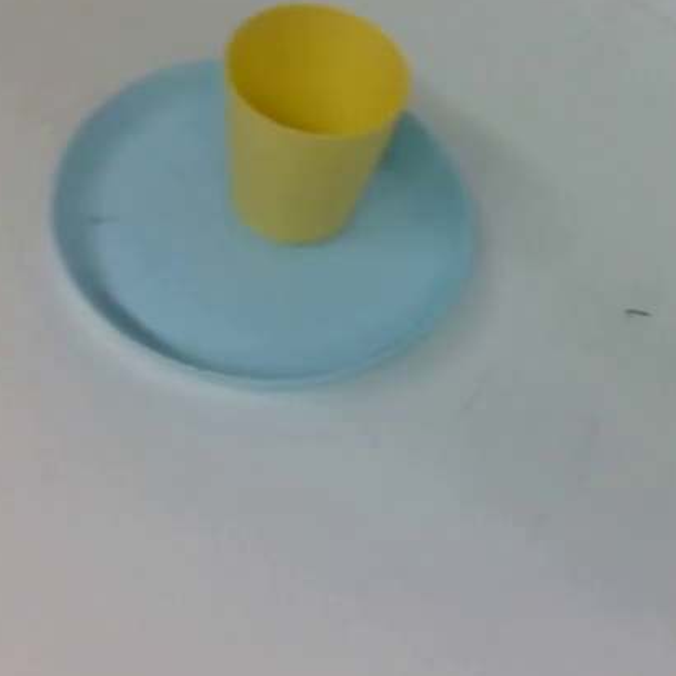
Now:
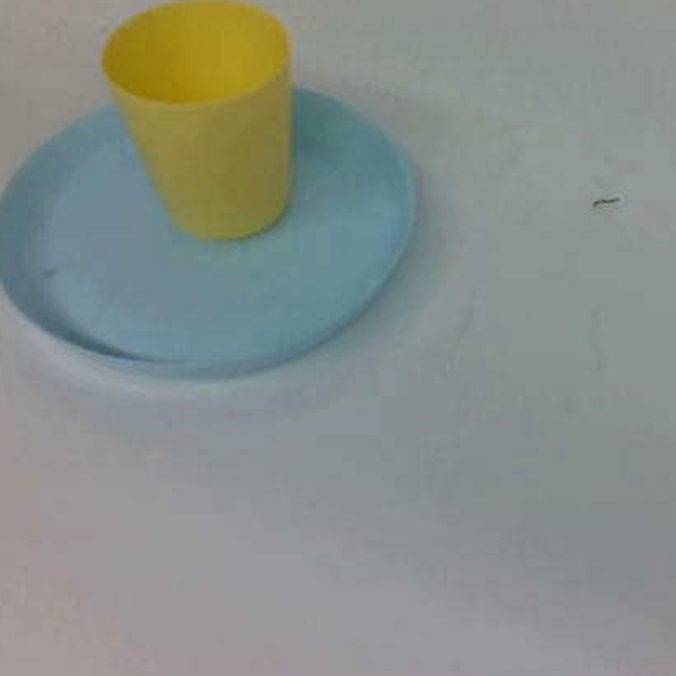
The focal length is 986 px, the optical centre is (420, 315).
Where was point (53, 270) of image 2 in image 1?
[104, 218]
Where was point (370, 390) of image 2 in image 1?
[371, 445]
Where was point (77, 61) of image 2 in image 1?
out of view
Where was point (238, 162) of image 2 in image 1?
[317, 187]
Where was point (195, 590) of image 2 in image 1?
[156, 599]
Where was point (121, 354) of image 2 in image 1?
[148, 331]
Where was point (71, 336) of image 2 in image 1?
[104, 296]
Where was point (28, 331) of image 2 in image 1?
[64, 275]
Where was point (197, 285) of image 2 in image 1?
[237, 279]
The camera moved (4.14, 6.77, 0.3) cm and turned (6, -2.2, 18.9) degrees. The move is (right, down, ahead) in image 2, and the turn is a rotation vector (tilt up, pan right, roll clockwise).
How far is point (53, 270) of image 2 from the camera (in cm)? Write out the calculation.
Match in image 1: (104, 218)
Lens distortion: small
Without the rotation = (104, 218) rotated by (-6, 2.2, -18.9) degrees = (147, 420)
Disparity in y = 420 − 270 = 150 px
Pixels from centre = 420 − 315 = 105 px
Depth = (focal length × move down − pixels from centre × move ahead) / disparity = (986 × 6.77 − 105 × 0.3) / 150 = (6675.22 − 31.5) / 150 = 6643.72 / 150 = 44.3 cm
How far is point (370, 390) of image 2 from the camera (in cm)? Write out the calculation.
Match in image 1: (371, 445)
Lens distortion: small
Without the rotation = (371, 445) rotated by (-6, 2.2, -18.9) degrees = (470, 553)
Disparity in y = 553 − 390 = 163 px
Pixels from centre = 553 − 315 = 238 px
Depth = (focal length × move down − pixels from centre × move ahead) / disparity = (986 × 6.77 − 238 × 0.3) / 163 = (6675.22 − 71.4) / 163 = 6603.82 / 163 = 40.5 cm
